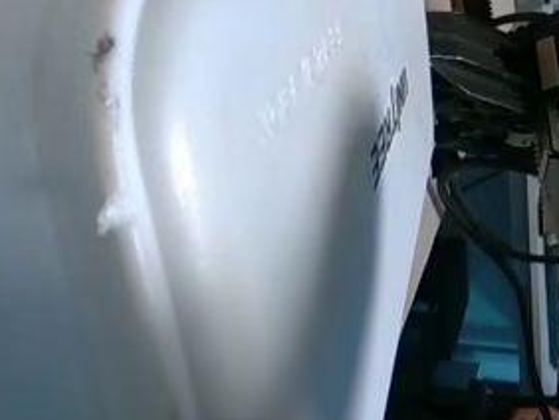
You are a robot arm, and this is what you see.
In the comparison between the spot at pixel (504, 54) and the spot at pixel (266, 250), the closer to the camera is the spot at pixel (266, 250).
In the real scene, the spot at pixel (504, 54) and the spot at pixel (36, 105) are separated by 262 millimeters, point to point.
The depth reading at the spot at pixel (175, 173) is 72 millimeters.
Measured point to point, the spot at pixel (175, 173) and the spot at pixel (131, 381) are 20 millimeters apart.
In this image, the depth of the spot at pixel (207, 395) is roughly 78 millimeters.
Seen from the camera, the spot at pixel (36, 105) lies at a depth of 68 millimeters.
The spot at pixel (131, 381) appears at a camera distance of 75 millimeters.
